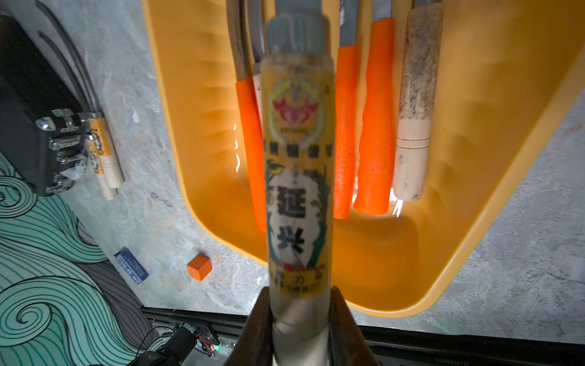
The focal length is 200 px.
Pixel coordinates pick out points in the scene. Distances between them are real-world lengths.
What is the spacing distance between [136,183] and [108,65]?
0.196m

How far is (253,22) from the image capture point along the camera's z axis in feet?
0.590

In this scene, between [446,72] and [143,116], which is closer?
[446,72]

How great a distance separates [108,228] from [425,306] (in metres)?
0.735

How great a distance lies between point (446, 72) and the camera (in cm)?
14.5

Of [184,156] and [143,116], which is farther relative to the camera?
[143,116]

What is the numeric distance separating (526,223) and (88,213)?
0.876m

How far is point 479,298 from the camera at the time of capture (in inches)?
8.16

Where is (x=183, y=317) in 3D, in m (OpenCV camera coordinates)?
(-0.313, 0.350, 0.560)

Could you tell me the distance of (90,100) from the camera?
0.345 m

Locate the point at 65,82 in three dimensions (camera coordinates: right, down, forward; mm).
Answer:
(-412, -161, 363)

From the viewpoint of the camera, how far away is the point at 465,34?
135 mm

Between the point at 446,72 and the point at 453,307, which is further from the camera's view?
the point at 453,307

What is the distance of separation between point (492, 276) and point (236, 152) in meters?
0.290

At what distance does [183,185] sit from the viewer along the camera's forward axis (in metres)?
0.214

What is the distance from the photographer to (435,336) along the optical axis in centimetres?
25.1

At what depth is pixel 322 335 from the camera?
6.4cm

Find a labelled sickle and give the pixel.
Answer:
(297, 189)
